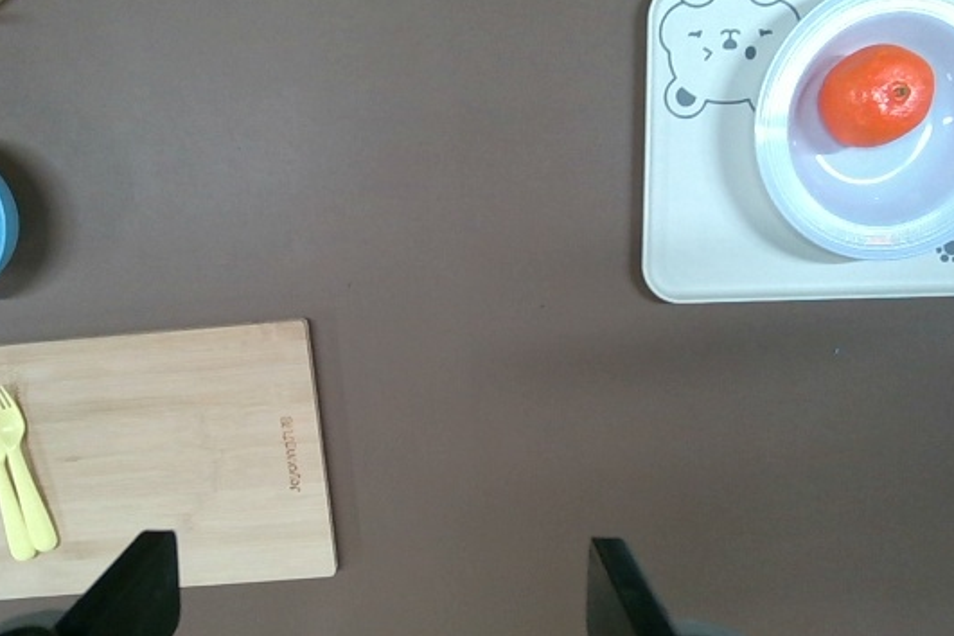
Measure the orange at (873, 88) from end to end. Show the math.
Physical size ~ 7.5 cm
Edges: (853, 52), (900, 137)
Apparent size = sqrt((900 - 853)**2 + (137 - 52)**2) = 97 px
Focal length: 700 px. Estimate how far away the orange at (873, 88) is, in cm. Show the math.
Distance from the camera = focal length * physical size / apparent size = 700 * 7.5 / 97 = 54.1 cm
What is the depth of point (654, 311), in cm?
60.5
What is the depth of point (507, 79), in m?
0.57
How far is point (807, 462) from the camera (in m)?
0.63
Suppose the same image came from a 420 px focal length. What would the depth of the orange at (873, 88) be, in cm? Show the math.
Distance from the camera = focal length * physical size / apparent size = 420 * 7.5 / 97 = 32.5 cm
